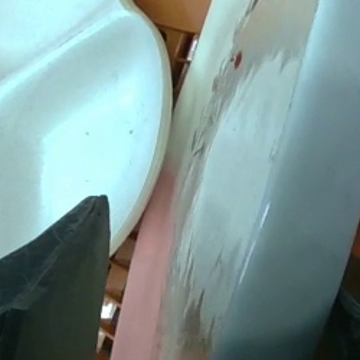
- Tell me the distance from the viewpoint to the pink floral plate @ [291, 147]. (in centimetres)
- 8.3 centimetres
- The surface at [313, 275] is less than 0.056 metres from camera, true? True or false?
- false
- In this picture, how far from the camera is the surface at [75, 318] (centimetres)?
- 10.9 centimetres
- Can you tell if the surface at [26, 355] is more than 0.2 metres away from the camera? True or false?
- false
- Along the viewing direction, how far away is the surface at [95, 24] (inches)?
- 10.6 inches
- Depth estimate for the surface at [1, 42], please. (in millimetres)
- 296 millimetres
